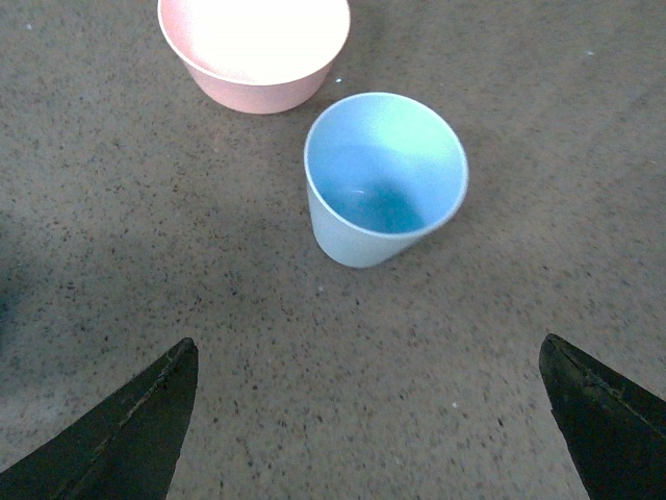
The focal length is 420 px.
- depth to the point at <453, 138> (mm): 200
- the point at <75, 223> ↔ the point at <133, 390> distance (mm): 208
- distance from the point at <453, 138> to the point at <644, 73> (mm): 282
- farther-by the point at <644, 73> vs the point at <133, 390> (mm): 279
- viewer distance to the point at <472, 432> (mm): 233
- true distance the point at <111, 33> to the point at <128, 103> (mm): 64
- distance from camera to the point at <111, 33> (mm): 295
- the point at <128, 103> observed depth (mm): 277
